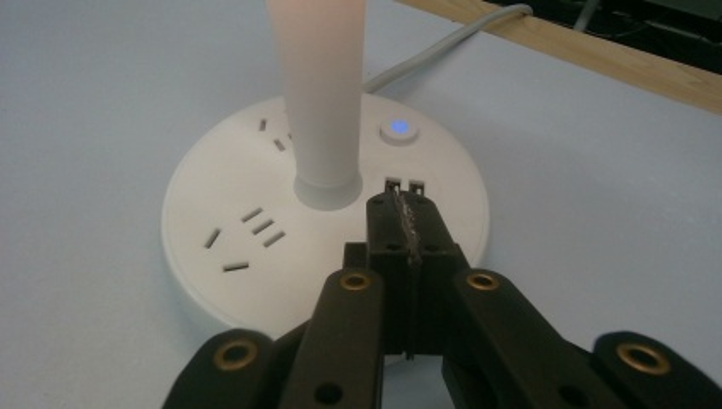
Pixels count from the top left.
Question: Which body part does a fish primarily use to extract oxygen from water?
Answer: A fish primarily uses its gills to extract oxygen from water.

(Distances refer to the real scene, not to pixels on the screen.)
Question: Between the spot at <157, 99> and the spot at <719, 201>, what's the distance? Answer in a sentence.
Answer: The vector from the spot at <157, 99> to the spot at <719, 201> has a length of 291 millimeters.

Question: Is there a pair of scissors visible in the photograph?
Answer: No, there is no pair of scissors visible in the photograph.

Question: Distance of the white stem at <319, 94> relative to the spot at <513, 227>? Answer in a sentence.
Answer: The distance separating the spot at <513, 227> and the white stem at <319, 94> is roughly 109 millimeters.

Question: Report the depth value at the white stem at <319, 94>. Answer in a sentence.
Answer: From the viewpoint of this photo, the white stem at <319, 94> is 92 millimeters away.

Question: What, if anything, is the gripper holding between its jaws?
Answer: The gripper is not holding anything between its jaws.

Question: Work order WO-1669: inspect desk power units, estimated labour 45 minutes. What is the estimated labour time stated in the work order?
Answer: 45 minutes

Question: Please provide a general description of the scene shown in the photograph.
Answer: A round white base with power outlet slots, USB-type ports and a blue-lit button rests on a pale surface, with a white column rising from its centre. A black gripper with brass-coloured rings at its joints extends over the base from the lower part of the view. A grey cable runs from behind the base towards a wooden edge at the upper right.

Question: Give me the direct distance from the spot at <176, 276> to the button at <397, 128>. Answer in a sentence.
Answer: A string stretched from the spot at <176, 276> to the button at <397, 128> would measure 95 millimeters.

